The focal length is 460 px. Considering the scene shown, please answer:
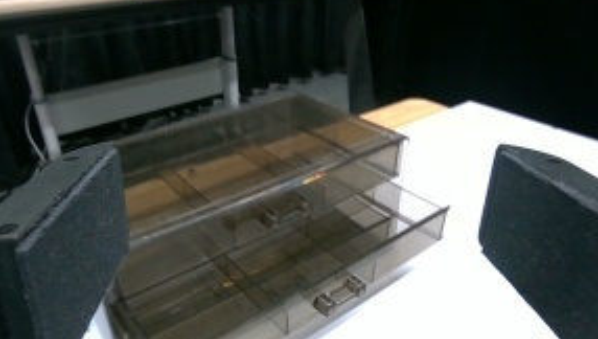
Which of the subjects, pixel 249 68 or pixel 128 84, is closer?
pixel 128 84

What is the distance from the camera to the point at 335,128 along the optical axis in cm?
39.0

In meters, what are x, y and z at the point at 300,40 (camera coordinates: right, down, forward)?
(0.000, -0.789, 2.832)

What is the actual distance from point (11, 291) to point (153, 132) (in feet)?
0.960

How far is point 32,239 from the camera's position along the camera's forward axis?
0.066 meters

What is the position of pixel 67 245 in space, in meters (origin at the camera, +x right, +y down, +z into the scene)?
(-0.040, 0.013, 0.076)

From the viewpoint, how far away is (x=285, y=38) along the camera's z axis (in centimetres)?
272.5

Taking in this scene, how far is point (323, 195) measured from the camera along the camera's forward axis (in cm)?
31.0

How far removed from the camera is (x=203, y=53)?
7.670 ft

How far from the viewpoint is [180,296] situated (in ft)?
0.853

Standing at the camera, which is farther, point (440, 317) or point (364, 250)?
point (364, 250)

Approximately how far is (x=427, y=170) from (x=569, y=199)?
1.460ft

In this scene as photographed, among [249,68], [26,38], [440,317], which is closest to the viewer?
[440,317]

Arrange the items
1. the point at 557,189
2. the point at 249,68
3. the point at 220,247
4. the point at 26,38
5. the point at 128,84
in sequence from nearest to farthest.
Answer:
the point at 557,189 < the point at 220,247 < the point at 26,38 < the point at 128,84 < the point at 249,68

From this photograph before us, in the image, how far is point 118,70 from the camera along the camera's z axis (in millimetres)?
2074

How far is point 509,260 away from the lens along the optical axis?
101mm

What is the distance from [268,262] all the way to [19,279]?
238 millimetres

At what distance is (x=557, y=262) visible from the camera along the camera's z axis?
87 mm

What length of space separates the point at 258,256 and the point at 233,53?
1705 mm

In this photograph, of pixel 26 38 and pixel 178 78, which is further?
pixel 178 78

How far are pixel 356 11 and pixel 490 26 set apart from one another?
55.5 cm

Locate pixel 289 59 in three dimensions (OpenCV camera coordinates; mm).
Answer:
(-64, -677, 2843)

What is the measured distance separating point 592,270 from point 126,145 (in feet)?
1.021
